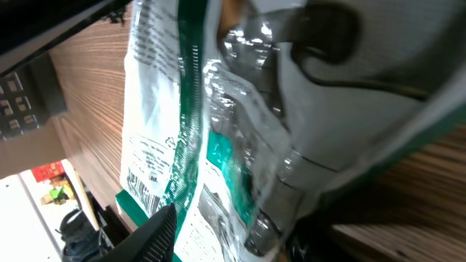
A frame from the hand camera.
Q1. Aligning with the package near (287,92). Lateral correction? Vertical correction (mm)? Positive means right and up.
A1. (+17, +52)

